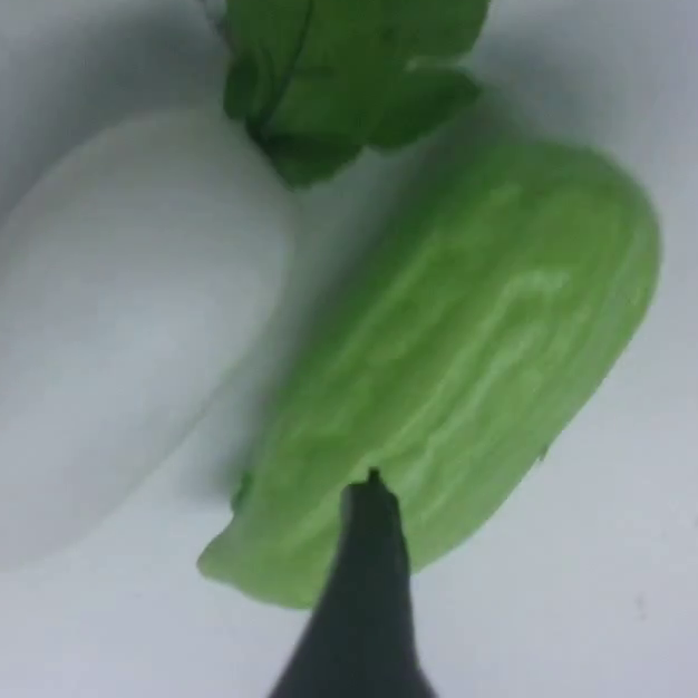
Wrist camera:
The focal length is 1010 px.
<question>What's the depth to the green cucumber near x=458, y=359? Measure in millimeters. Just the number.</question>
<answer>189</answer>
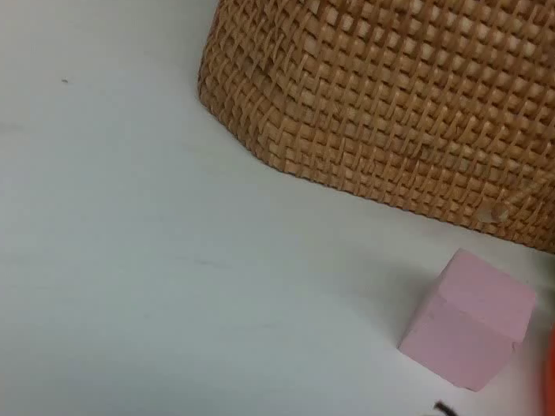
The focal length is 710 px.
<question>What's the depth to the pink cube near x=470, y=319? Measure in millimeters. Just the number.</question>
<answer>259</answer>
